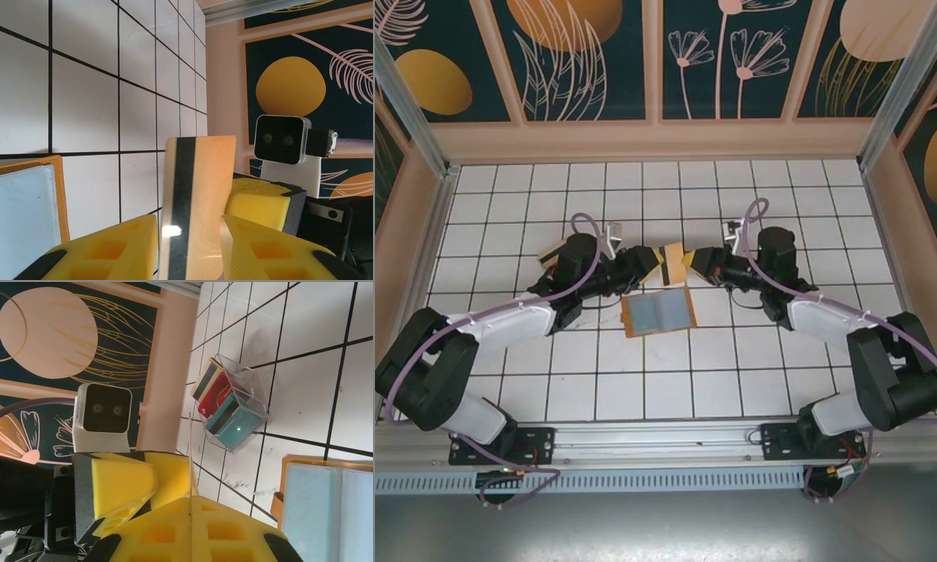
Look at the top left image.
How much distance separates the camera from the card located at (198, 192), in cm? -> 11.6 centimeters
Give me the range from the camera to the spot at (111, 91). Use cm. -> 29.4 centimeters
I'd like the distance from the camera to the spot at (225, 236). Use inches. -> 3.2 inches
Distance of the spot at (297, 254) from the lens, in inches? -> 2.4 inches
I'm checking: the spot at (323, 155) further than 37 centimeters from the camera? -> no
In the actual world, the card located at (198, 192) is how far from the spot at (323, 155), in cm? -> 13.0 centimeters
